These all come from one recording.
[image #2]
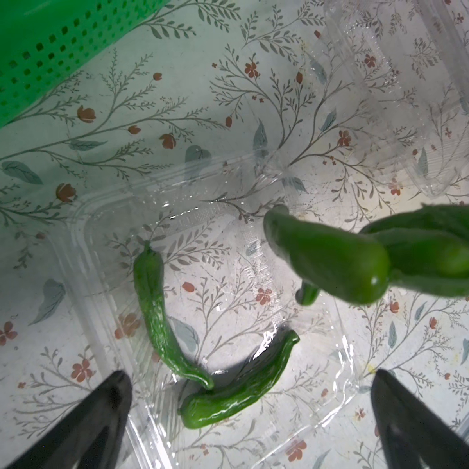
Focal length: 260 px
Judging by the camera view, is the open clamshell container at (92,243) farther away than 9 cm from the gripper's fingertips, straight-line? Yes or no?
Yes
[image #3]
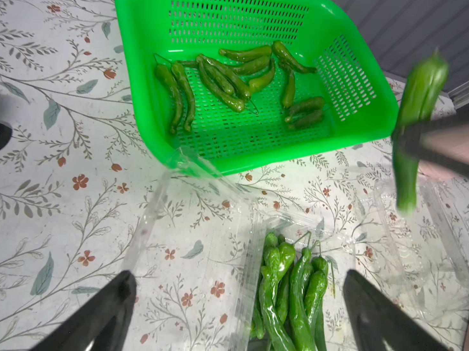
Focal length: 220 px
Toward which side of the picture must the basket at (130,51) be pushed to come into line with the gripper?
right
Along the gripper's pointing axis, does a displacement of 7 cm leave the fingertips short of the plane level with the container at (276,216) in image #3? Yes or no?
Yes
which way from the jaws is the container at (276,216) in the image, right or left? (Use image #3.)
right
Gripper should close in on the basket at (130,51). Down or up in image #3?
up
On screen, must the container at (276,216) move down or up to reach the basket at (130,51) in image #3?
up
